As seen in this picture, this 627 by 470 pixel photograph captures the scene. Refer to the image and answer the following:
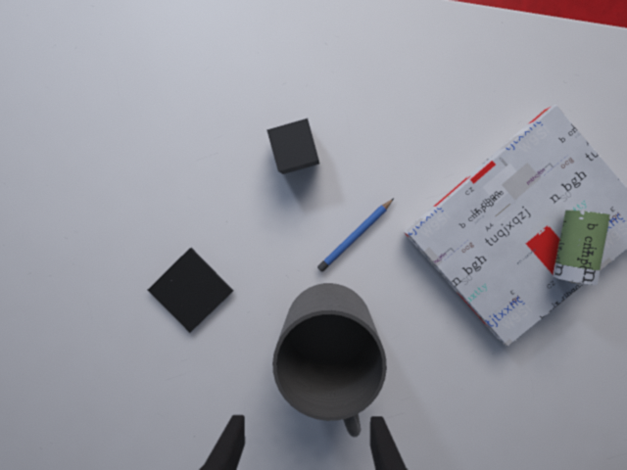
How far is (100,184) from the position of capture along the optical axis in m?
0.397

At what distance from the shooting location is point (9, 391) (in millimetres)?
418

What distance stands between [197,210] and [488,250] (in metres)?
0.282

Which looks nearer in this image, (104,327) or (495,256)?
(495,256)

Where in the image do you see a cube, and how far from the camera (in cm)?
(293, 146), 35.0 cm

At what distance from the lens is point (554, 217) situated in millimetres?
364

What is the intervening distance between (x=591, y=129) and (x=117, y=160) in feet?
1.506

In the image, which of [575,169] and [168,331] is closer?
[575,169]

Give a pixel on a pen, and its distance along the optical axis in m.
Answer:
[354,236], 0.384 m

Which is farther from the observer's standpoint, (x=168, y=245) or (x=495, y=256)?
(x=168, y=245)

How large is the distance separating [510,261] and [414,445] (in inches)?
8.27

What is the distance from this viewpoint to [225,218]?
39.5 cm

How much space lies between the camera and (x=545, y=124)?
357mm

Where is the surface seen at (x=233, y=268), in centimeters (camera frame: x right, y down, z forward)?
(-8.0, 3.4, 39.9)

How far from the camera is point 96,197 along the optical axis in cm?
39.8

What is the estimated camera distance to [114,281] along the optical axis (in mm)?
404

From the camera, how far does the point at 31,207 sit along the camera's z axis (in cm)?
40.1

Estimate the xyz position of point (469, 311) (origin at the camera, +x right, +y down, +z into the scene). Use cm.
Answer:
(15.5, 7.6, 39.4)

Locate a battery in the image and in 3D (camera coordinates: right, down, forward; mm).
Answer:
(581, 247), at (226, 10, 335)

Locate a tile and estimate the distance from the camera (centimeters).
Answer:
[190,290], 39.6 centimeters

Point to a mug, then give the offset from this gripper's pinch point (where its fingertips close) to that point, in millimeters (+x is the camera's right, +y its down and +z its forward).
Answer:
(329, 355), offset (18, 56, 267)

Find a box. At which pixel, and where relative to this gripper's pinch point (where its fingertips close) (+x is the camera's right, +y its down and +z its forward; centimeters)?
[520, 223], offset (19.2, -7.5, 23.4)
